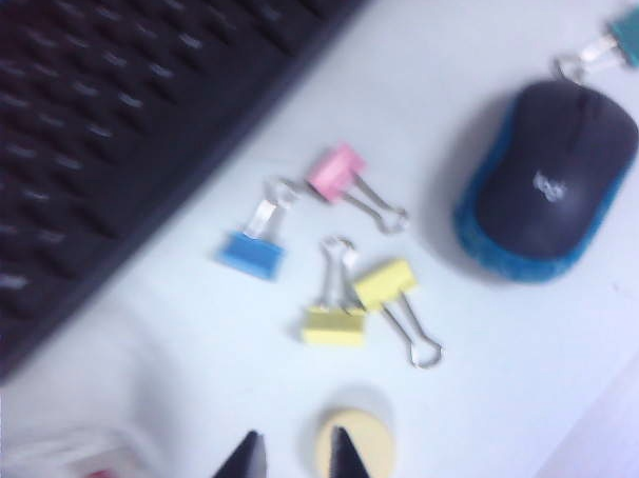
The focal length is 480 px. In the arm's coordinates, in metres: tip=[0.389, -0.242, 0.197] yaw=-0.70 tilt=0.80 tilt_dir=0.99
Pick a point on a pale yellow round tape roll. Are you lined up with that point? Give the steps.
Pale yellow round tape roll: pixel (371, 437)
Spot straight below the gripper: (352, 416)
Error right in the picture ~ 0.008 m
Error up in the picture ~ -0.008 m
Picture right, in the arm's axes = (cos(yaw), sin(yaw)) = (cos(-0.70), sin(-0.70)) = (0.765, -0.644)
Picture up, in the arm's axes = (-sin(yaw), cos(yaw)) = (0.644, 0.765)
Move = error right * picture right + error up * picture up = 0.008 * (0.765, -0.644) + (-0.008) * (0.644, 0.765) = (0.001, -0.011) m
New position = tip + move = (0.389, -0.242) + (0.001, -0.011) = (0.390, -0.253) m
Distance to move = sqrt(0.001**2 + (-0.011)**2) = 0.011 m
Lined up (within 0.02 m)? 0.011 < 0.02, so yes
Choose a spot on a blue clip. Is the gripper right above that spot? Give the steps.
Blue clip: pixel (249, 251)
Spot straight below the gripper: (352, 416)
Error right in the picture ~ -0.049 m
Error up in the picture ~ 0.070 m
Picture right, in the arm's axes = (cos(yaw), sin(yaw)) = (cos(-0.70), sin(-0.70)) = (0.765, -0.644)
Picture up, in the arm's axes = (-sin(yaw), cos(yaw)) = (0.644, 0.765)
Move = error right * picture right + error up * picture up = -0.049 * (0.765, -0.644) + 0.070 * (0.644, 0.765) = (0.008, 0.085) m
New position = tip + move = (0.389, -0.242) + (0.008, 0.085) = (0.397, -0.157) m
Distance to move = sqrt(0.008**2 + 0.085**2) = 0.085 m
Lined up (within 0.02 m)? 0.085 >= 0.02, so no
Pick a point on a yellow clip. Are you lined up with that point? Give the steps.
Yellow clip: pixel (383, 286)
Spot straight below the gripper: (352, 416)
Error right in the picture ~ 0.012 m
Error up in the picture ~ 0.054 m
Picture right, in the arm's axes = (cos(yaw), sin(yaw)) = (cos(-0.70), sin(-0.70)) = (0.765, -0.644)
Picture up, in the arm's axes = (-sin(yaw), cos(yaw)) = (0.644, 0.765)
Move = error right * picture right + error up * picture up = 0.012 * (0.765, -0.644) + 0.054 * (0.644, 0.765) = (0.044, 0.034) m
New position = tip + move = (0.389, -0.242) + (0.044, 0.034) = (0.433, -0.208) m
Distance to move = sqrt(0.044**2 + 0.034**2) = 0.056 m
Lined up (within 0.02 m)? 0.056 >= 0.02, so no
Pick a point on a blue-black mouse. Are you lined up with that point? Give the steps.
Blue-black mouse: pixel (538, 198)
Spot straight below the gripper: (352, 416)
Error right in the picture ~ 0.072 m
Error up in the picture ~ 0.083 m
Picture right, in the arm's axes = (cos(yaw), sin(yaw)) = (cos(-0.70), sin(-0.70)) = (0.765, -0.644)
Picture up, in the arm's axes = (-sin(yaw), cos(yaw)) = (0.644, 0.765)
Move = error right * picture right + error up * picture up = 0.072 * (0.765, -0.644) + 0.083 * (0.644, 0.765) = (0.109, 0.017) m
New position = tip + move = (0.389, -0.242) + (0.109, 0.017) = (0.498, -0.225) m
Distance to move = sqrt(0.109**2 + 0.017**2) = 0.110 m
Lined up (within 0.02 m)? 0.110 >= 0.02, so no
